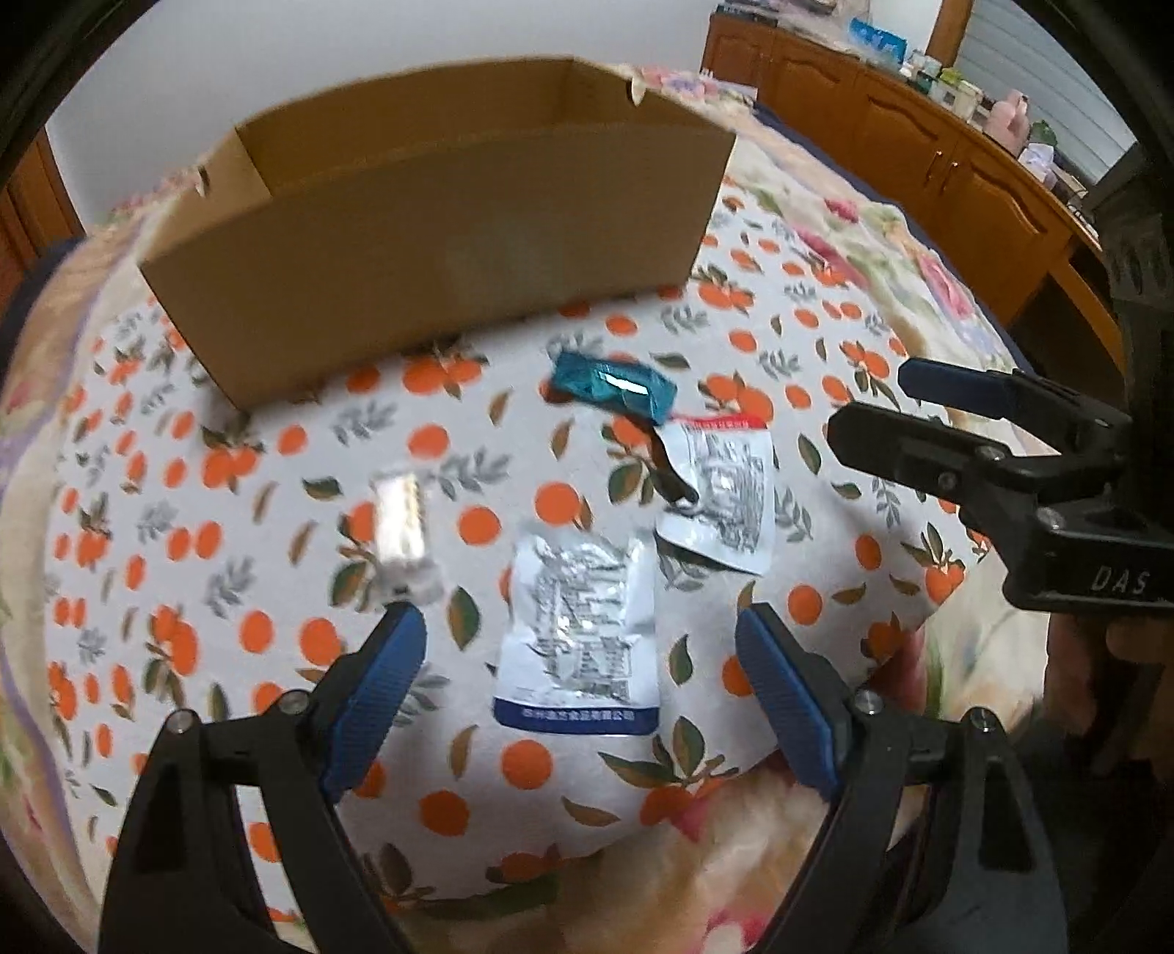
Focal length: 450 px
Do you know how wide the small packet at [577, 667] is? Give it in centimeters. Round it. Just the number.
6

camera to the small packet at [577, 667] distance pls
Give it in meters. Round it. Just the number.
0.16

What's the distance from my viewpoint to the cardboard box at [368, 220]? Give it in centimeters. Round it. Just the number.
15

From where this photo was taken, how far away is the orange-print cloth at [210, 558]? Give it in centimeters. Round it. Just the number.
17

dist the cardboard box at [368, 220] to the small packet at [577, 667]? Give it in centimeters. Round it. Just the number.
20

